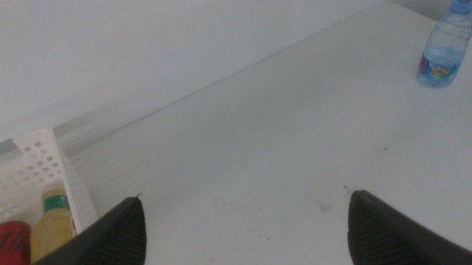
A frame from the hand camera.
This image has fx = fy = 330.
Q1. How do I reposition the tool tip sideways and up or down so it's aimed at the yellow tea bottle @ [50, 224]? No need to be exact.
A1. Approximately 257 millimeters left and 209 millimeters down.

